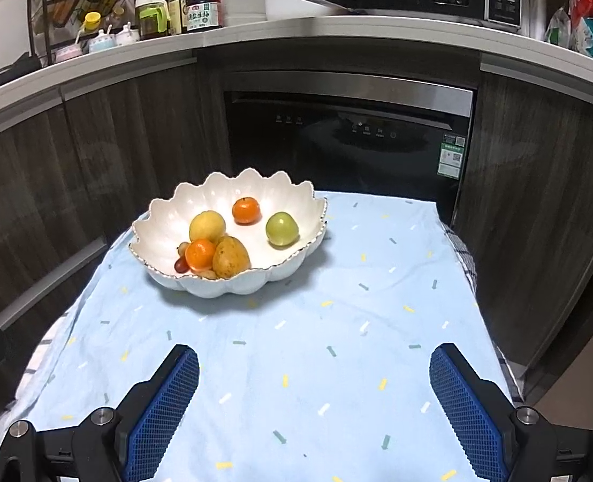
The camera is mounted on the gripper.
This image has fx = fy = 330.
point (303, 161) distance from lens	754 mm
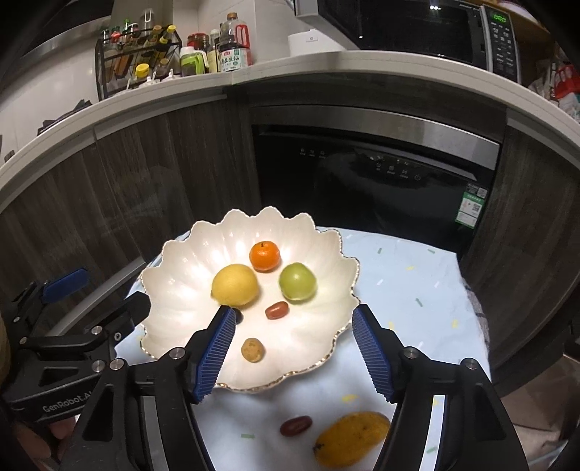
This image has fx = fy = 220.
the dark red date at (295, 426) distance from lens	165 mm
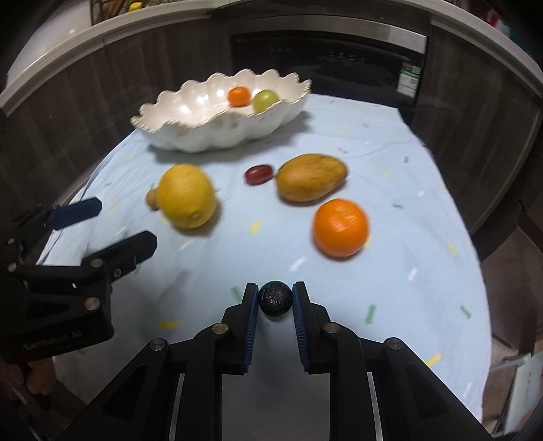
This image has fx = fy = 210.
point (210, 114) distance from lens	338 mm
